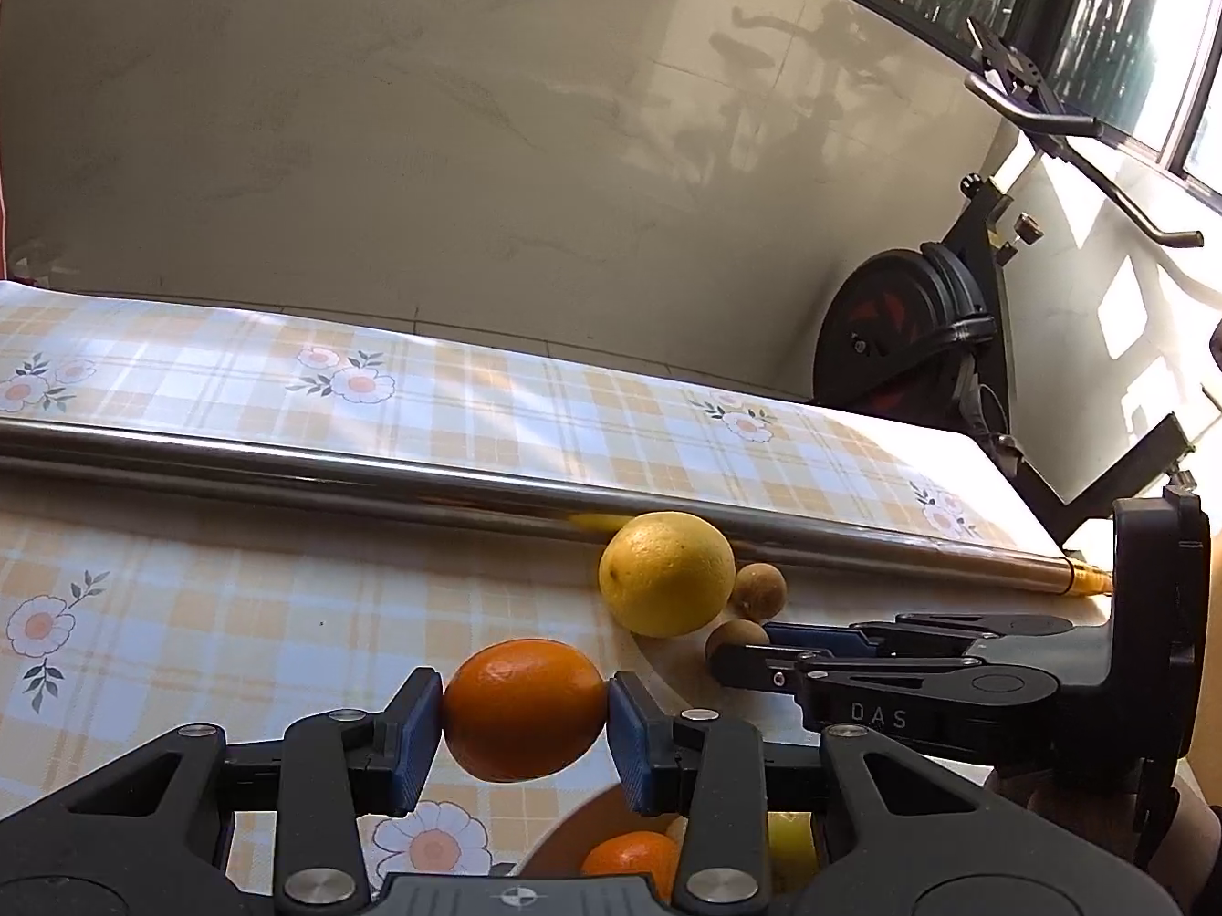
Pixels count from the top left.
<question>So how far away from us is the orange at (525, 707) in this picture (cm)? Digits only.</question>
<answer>13.3</answer>
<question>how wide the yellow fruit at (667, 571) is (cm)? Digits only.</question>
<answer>5.9</answer>
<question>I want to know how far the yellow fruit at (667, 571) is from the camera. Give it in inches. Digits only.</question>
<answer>10.8</answer>
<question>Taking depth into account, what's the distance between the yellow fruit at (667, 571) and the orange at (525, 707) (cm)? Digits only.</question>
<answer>15.4</answer>
